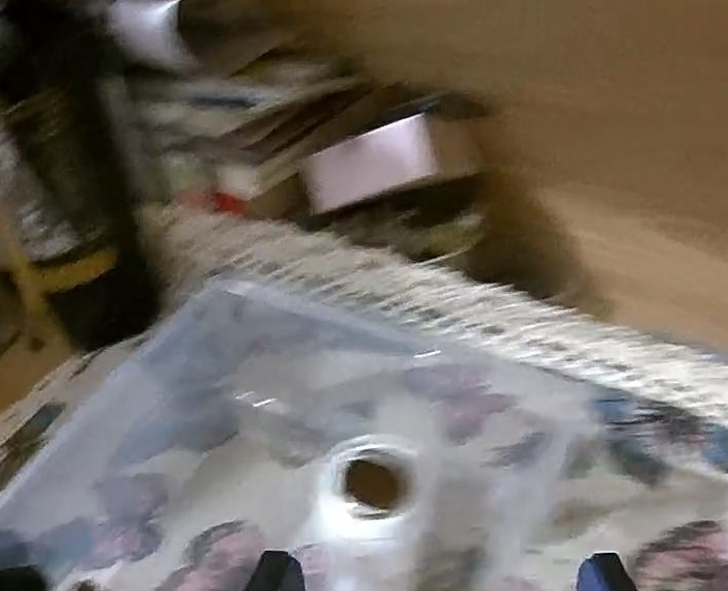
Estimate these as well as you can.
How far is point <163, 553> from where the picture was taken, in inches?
9.6 inches
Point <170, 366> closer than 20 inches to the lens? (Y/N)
Y
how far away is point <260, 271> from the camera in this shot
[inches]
14.2 inches
